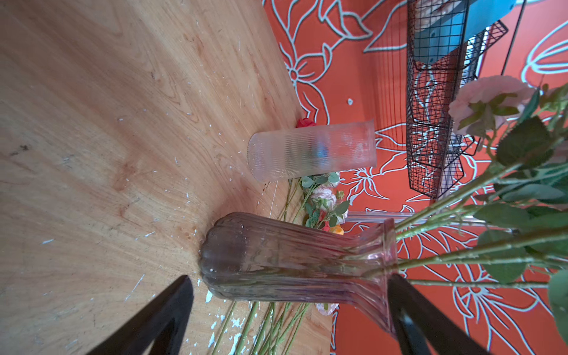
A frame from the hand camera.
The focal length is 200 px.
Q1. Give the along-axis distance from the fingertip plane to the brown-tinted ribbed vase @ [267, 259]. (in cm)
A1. about 9.0 cm

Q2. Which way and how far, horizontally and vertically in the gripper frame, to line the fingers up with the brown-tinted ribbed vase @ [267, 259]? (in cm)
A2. left 2.1 cm, down 8.8 cm

